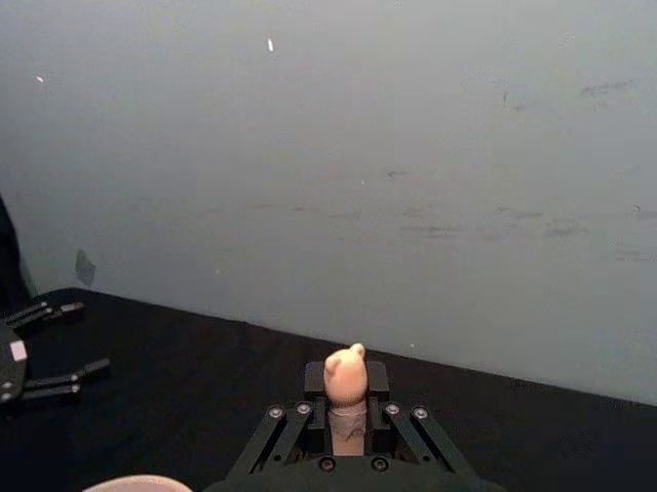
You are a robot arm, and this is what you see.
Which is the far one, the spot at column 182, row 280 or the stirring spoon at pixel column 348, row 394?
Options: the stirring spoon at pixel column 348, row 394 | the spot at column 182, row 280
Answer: the spot at column 182, row 280
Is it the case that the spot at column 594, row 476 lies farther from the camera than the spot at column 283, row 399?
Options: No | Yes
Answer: No
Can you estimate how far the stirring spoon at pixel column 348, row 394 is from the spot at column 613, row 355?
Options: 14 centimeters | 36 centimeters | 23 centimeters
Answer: 36 centimeters
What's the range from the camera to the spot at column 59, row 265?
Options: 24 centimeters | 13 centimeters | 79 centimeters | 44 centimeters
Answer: 79 centimeters
